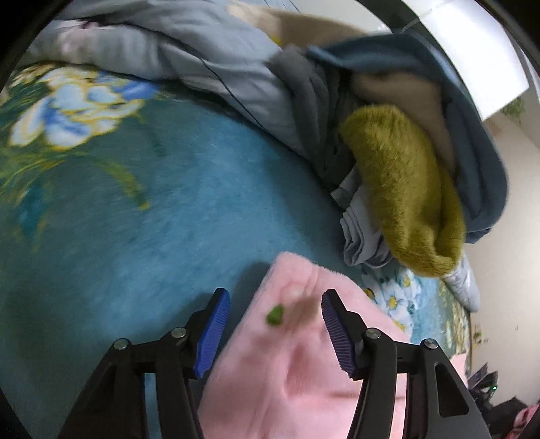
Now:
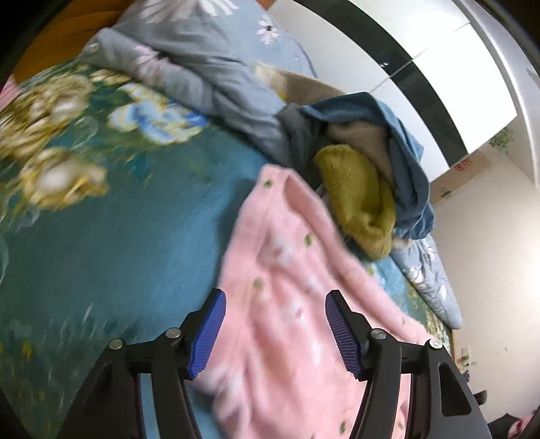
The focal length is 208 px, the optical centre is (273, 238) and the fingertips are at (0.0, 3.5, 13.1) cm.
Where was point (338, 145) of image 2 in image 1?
[381, 107]
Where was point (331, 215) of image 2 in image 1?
[368, 227]
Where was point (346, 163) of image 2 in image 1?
[399, 141]
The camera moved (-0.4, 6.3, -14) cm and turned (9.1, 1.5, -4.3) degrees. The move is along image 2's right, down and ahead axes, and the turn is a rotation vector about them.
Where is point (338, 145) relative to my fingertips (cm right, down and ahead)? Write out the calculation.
Same point in image 1: (381, 107)
Lens distortion: too large to triangulate
Depth ≈ 29.4 cm
Right of the camera ≈ 10.4 cm
Down from the camera ≈ -14.6 cm
Offset = (right, down, depth) − fingertips = (10.4, -14.6, 29.4) − (0.0, 3.5, 13.1) = (10.4, -18.1, 16.3) cm
Would closing now pinch that exact spot? no
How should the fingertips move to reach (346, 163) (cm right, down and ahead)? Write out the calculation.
Same point in image 1: (399, 141)
Lens distortion: too large to triangulate
Depth ≈ 29.2 cm
Right of the camera ≈ 11.2 cm
Down from the camera ≈ -11.5 cm
Offset = (right, down, depth) − fingertips = (11.2, -11.5, 29.2) − (0.0, 3.5, 13.1) = (11.2, -15.0, 16.1) cm
Would closing now pinch that exact spot? no
